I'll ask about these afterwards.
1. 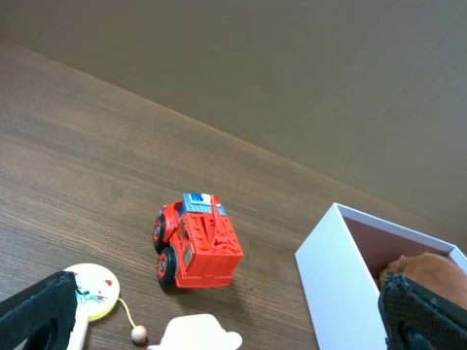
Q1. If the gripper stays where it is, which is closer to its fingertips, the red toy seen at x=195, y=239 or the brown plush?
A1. the red toy

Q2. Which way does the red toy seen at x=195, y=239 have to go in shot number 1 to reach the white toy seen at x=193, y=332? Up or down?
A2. down

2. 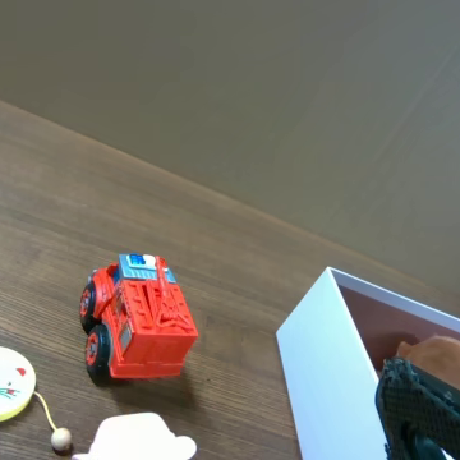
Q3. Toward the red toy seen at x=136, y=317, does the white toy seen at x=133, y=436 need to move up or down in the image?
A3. up

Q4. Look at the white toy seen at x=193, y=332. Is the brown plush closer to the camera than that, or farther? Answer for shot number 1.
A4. farther

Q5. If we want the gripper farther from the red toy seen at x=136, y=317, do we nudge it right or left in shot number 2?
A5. right

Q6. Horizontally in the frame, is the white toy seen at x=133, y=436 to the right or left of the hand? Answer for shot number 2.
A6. left

